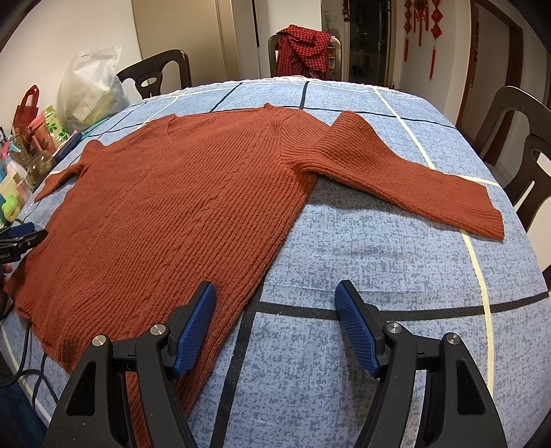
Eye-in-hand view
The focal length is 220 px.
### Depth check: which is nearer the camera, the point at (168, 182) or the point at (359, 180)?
the point at (359, 180)

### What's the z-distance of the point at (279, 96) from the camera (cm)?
37 centimetres

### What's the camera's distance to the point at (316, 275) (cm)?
13 centimetres

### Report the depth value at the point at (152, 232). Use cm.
15 centimetres

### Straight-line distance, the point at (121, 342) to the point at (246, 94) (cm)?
46 centimetres

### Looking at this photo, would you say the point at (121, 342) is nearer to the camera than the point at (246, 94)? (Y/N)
Y

